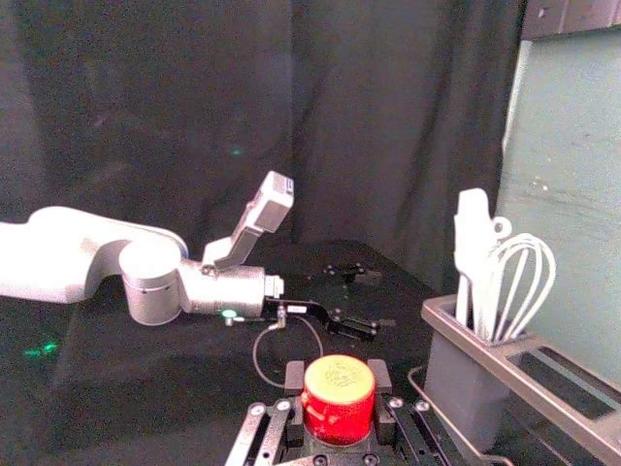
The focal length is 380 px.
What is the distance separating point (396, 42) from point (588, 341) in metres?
0.729

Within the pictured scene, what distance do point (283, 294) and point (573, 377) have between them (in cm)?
27.3

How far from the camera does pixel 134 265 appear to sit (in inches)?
14.91

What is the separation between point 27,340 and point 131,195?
33.3 centimetres

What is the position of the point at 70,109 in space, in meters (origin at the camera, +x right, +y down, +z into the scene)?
(-0.431, -0.224, 0.680)

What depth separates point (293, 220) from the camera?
2.922 ft

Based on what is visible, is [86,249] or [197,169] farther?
[197,169]

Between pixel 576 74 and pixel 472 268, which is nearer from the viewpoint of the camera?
pixel 472 268

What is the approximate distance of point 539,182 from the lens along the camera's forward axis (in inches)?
32.67

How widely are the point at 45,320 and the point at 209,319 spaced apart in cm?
24.4

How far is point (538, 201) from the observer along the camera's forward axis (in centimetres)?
83.9

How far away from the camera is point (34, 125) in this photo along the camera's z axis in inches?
26.61

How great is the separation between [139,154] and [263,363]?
19.22 inches

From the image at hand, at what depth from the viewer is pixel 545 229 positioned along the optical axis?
0.830 metres

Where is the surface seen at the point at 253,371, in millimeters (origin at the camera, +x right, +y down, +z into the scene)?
(-71, 173, 479)

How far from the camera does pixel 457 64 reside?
2.736 ft

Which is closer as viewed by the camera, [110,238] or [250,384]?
[110,238]

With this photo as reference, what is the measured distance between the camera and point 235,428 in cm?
39.6

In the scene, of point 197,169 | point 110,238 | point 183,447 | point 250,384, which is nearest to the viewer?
point 183,447

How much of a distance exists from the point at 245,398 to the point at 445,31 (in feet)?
2.627

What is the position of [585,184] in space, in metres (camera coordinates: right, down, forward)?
(0.543, -0.097, 0.746)

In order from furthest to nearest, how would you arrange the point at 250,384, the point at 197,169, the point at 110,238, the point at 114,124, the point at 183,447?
the point at 197,169 → the point at 114,124 → the point at 250,384 → the point at 110,238 → the point at 183,447

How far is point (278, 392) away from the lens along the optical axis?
0.448 metres
